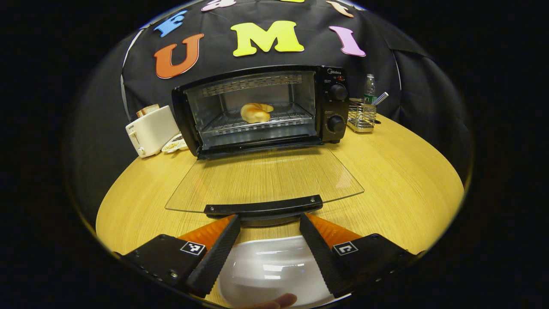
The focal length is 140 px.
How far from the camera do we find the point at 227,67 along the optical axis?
1.538 feet

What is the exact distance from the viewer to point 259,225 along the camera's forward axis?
0.140 metres

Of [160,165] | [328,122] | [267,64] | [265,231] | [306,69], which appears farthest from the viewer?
[267,64]

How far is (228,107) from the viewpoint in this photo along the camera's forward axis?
0.416m

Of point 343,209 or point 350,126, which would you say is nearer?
point 343,209

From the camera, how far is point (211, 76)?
17.0 cm

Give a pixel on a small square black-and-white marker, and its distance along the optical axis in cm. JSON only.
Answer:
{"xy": [192, 248], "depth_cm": 6.0}

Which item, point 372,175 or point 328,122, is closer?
point 372,175

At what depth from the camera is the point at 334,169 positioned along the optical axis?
213mm

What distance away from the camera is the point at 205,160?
0.286 metres

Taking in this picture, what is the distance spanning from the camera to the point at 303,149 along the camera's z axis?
0.913ft

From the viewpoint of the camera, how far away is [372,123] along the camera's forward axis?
0.288 meters

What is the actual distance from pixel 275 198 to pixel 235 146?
13.9 centimetres

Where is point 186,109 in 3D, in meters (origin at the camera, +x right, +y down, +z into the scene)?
(-0.158, -0.100, 0.203)

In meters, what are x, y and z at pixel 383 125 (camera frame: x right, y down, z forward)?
(0.388, -0.127, 0.348)

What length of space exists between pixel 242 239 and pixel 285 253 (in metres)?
0.053

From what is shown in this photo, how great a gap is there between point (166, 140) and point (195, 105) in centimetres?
29.6

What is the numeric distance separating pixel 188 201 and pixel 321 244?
0.672 ft
